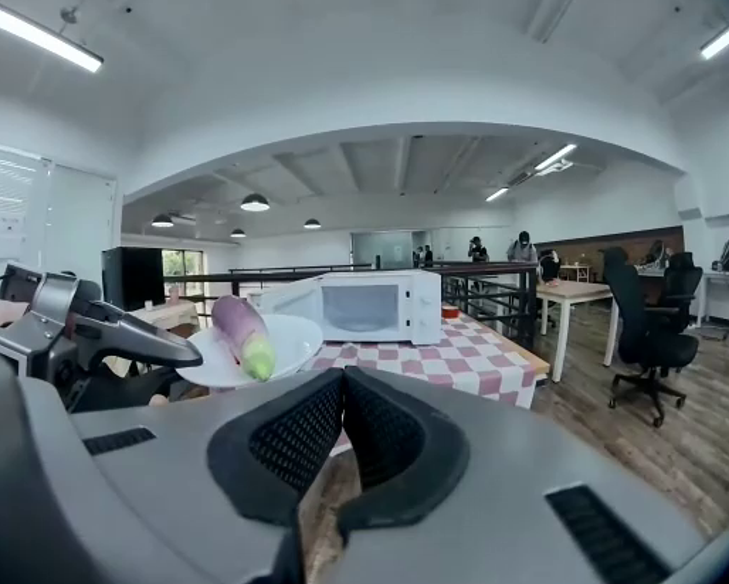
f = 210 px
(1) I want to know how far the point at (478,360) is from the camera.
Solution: Its depth is about 60.6 cm.
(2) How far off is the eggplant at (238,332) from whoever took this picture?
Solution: Maybe 16.7 cm.
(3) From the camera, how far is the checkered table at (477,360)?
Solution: Close to 61.0 cm.
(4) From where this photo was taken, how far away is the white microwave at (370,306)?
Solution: The white microwave at (370,306) sits about 82.0 cm away.
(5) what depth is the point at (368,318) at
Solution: Roughly 83.8 cm.
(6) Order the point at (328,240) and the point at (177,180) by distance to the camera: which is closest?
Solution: It's the point at (177,180).
